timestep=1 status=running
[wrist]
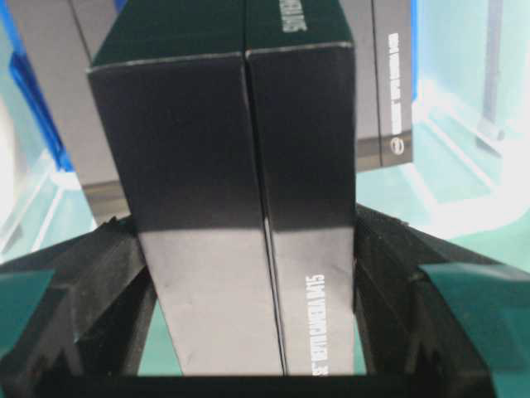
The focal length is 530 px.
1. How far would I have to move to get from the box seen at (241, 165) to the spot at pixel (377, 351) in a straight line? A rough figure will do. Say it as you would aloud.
six centimetres
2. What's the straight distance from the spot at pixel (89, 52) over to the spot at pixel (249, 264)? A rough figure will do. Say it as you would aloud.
nineteen centimetres
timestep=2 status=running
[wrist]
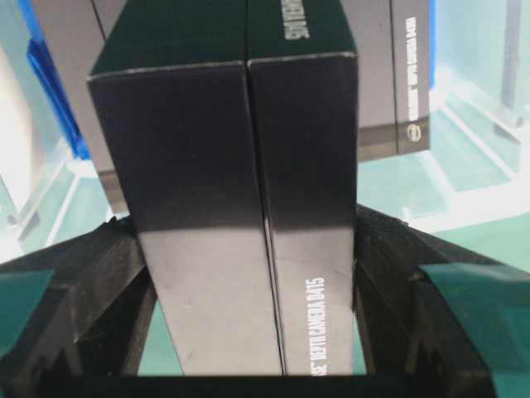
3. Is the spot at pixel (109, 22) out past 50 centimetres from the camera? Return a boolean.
false
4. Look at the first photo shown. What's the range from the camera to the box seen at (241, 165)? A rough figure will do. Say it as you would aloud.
eleven centimetres
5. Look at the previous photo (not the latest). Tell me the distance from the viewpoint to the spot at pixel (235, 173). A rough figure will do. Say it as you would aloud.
twelve centimetres
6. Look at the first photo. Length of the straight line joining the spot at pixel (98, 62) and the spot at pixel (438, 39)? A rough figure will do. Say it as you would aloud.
thirty-two centimetres
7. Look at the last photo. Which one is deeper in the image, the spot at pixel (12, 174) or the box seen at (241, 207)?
the spot at pixel (12, 174)
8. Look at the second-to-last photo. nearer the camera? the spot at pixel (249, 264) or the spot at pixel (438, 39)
the spot at pixel (249, 264)
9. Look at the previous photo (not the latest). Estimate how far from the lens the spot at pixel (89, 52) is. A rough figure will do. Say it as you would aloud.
twenty-eight centimetres
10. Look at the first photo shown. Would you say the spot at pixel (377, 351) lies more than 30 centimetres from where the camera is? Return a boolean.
false
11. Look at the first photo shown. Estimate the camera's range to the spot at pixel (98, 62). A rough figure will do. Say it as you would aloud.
ten centimetres
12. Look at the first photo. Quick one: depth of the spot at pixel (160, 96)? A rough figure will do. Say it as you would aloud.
ten centimetres
